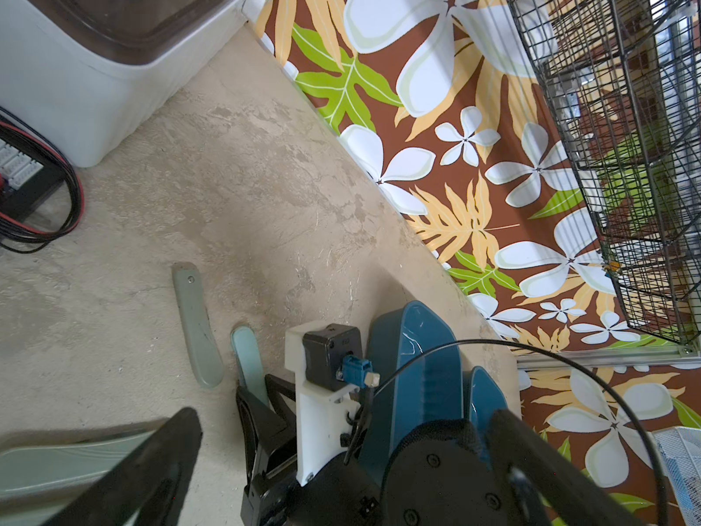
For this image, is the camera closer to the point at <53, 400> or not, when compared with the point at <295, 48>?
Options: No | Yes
Yes
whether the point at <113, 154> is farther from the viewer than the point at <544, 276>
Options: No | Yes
No
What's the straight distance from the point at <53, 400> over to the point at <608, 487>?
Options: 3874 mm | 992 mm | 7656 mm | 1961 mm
992 mm
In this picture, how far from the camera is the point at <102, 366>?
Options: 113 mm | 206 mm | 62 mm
206 mm
